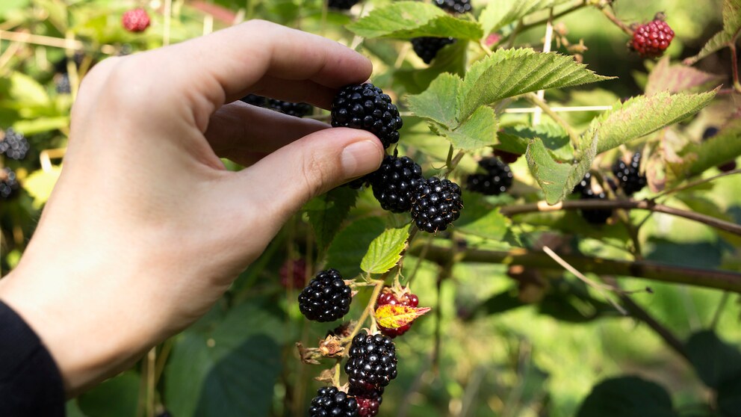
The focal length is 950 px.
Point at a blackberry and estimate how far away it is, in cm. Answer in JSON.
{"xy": [367, 112], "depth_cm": 28.4}
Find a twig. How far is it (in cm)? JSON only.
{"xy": [586, 279], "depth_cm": 31.8}
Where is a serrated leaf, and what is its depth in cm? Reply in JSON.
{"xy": [518, 76], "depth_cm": 26.9}
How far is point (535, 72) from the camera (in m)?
0.27
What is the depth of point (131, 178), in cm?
25.7
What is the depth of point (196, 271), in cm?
26.5
